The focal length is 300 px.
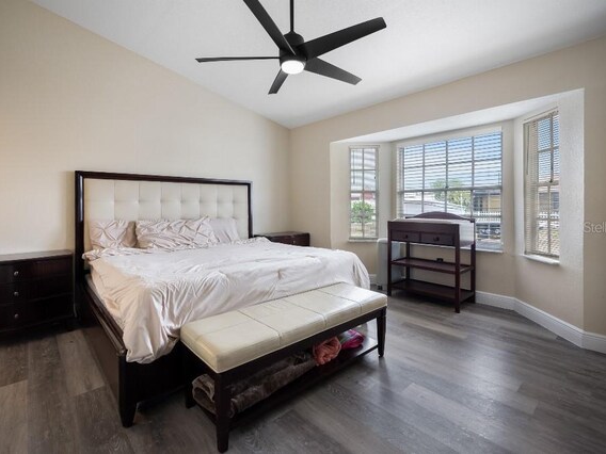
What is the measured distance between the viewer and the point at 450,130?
4.00 meters

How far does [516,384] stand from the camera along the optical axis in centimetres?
205

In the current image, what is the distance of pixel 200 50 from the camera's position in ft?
11.4

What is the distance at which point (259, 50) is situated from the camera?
328cm

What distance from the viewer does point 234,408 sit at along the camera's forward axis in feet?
5.49

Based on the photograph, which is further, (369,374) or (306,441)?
(369,374)

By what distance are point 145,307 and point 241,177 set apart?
3.33 metres

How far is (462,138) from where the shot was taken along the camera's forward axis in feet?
13.0

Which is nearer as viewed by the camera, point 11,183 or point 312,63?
point 312,63

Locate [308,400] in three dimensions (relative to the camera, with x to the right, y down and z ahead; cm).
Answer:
(4, 112, 193)

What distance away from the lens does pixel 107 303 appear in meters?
2.22

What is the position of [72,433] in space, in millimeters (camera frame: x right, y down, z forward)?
(-1260, 1127, 1640)

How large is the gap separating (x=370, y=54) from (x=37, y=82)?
347cm

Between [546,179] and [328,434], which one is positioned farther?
[546,179]

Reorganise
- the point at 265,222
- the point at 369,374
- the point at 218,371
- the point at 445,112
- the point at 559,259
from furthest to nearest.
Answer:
the point at 265,222 → the point at 445,112 → the point at 559,259 → the point at 369,374 → the point at 218,371

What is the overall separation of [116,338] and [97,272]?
1197 mm

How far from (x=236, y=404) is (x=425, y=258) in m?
3.42

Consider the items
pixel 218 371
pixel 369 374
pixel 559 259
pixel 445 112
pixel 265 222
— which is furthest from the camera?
pixel 265 222

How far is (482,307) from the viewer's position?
3640 millimetres

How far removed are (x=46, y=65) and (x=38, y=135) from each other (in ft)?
2.48

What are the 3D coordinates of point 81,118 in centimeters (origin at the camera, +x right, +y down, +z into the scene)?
(-249, -122, 338)

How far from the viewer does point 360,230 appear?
4.85 meters

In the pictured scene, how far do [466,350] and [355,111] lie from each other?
11.1ft
